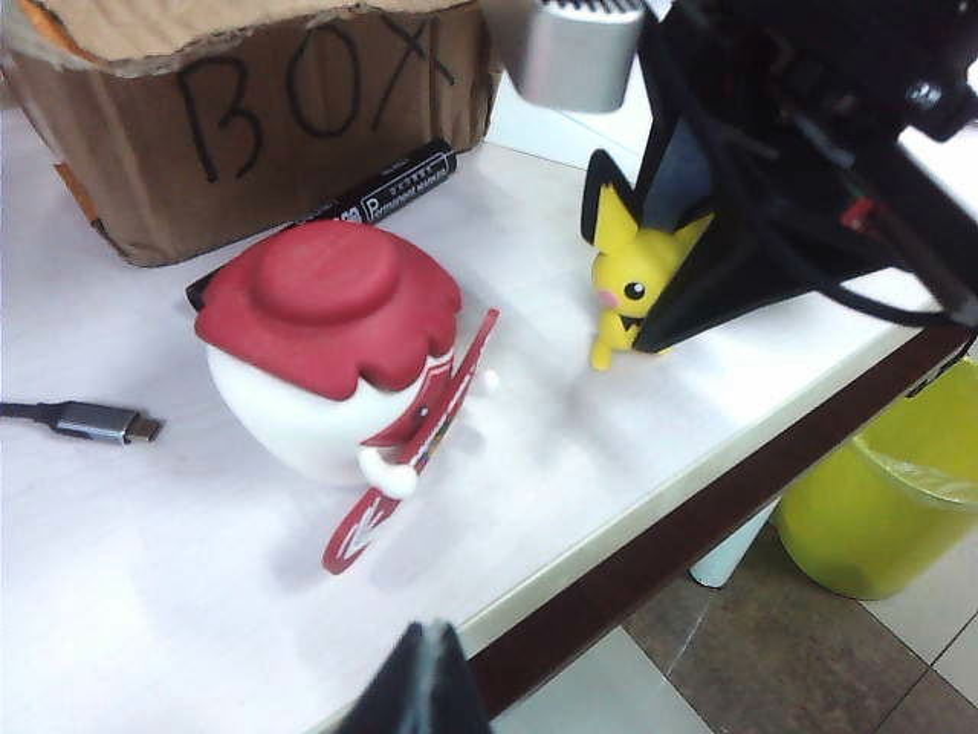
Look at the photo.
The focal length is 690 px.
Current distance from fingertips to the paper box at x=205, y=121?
approx. 0.225 m
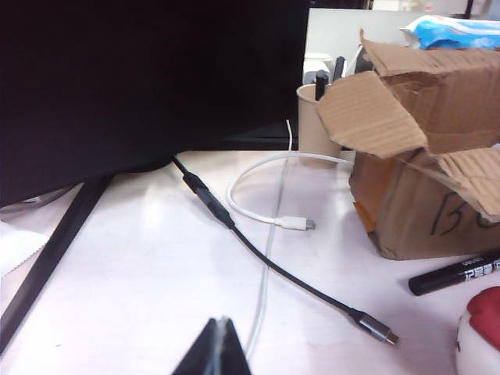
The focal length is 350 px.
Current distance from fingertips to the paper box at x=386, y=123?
approx. 0.204 m
